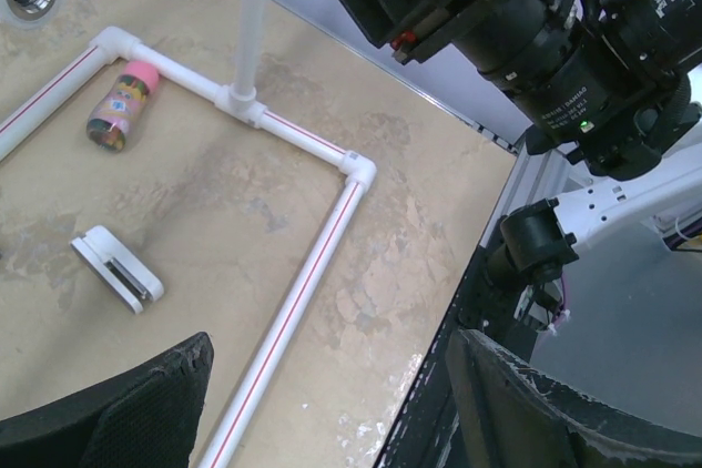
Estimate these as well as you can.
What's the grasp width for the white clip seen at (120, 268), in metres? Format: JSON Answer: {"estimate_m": 0.037}
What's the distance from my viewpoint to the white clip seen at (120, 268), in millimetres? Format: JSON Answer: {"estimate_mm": 501}
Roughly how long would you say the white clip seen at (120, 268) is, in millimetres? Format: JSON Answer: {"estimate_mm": 99}
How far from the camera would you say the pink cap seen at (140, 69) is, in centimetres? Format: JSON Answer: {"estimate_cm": 60.0}
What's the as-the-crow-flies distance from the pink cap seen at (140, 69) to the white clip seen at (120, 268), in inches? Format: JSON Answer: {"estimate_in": 10.7}
